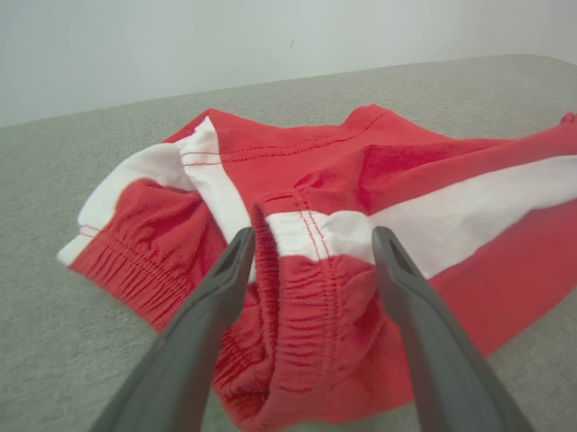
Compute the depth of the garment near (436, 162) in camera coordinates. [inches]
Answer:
5.8 in
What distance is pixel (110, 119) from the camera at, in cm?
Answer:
28.9 cm
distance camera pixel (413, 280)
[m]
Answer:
0.080 m
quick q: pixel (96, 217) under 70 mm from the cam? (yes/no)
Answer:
no
